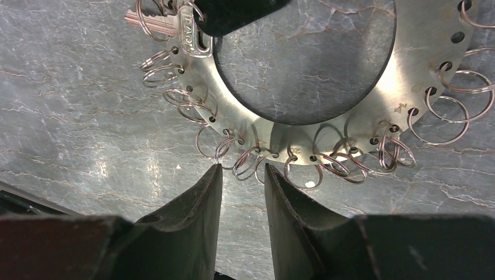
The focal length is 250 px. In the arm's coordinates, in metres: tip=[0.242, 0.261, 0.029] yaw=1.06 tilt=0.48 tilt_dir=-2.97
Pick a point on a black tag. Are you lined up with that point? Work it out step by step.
Black tag: pixel (229, 14)
Spot straight below the gripper: (250, 156)
Error right in the image ≈ -0.008 m
Error up in the image ≈ 0.082 m
Image right, in the arm's axes = (cos(yaw), sin(yaw)) = (cos(1.06), sin(1.06)) = (0.489, 0.872)
Image up, in the arm's axes = (-sin(yaw), cos(yaw)) = (-0.872, 0.489)
Move = error right * image right + error up * image up = -0.008 * (0.489, 0.872) + 0.082 * (-0.872, 0.489) = (-0.075, 0.033) m
New position = tip + move = (0.242, 0.261) + (-0.075, 0.033) = (0.167, 0.294) m
Length of the move = sqrt((-0.075)^2 + 0.033^2) = 0.082 m
Lined up (within 0.02 m)? 0.082 >= 0.02, so no
